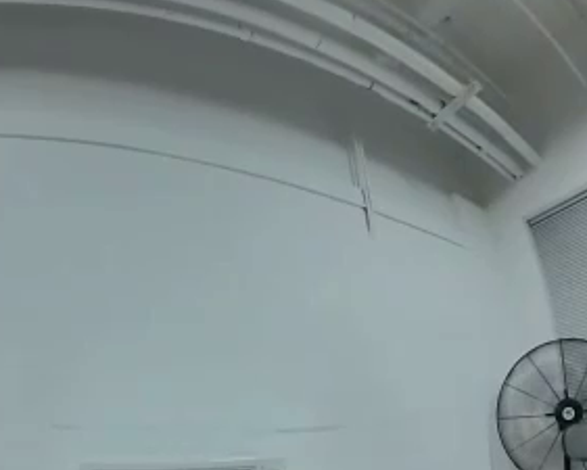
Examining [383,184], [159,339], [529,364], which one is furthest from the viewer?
[383,184]

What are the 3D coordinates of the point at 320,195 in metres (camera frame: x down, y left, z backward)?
(-0.196, -0.133, -1.613)

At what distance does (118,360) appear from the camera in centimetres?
80.7

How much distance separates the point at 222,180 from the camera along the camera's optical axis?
1.373 meters

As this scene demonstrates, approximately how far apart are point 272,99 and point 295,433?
1753 mm

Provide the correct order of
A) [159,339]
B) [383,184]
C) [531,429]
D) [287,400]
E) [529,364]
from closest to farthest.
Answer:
[159,339] < [287,400] < [531,429] < [529,364] < [383,184]

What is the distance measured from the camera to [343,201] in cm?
167.4

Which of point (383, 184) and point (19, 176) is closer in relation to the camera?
point (19, 176)

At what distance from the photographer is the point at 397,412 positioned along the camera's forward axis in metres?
1.196

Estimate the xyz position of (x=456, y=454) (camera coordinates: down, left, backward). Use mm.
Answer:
(1014, -866, -1251)

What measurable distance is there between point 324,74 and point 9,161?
6.835ft

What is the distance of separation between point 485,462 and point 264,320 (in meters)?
1.507

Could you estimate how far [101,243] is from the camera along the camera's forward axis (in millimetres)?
979

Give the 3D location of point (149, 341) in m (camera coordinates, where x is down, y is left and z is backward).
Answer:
(0.320, 0.455, -0.883)

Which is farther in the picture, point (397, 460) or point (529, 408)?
point (529, 408)

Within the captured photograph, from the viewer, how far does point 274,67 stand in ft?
6.918

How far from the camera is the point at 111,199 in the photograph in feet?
3.562

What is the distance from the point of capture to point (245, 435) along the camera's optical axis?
2.830 ft

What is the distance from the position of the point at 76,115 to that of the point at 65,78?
310 mm

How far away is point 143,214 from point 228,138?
0.615m

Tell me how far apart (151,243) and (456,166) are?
2.547m

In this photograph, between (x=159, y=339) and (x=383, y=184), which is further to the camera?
(x=383, y=184)

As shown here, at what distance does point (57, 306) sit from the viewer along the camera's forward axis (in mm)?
803
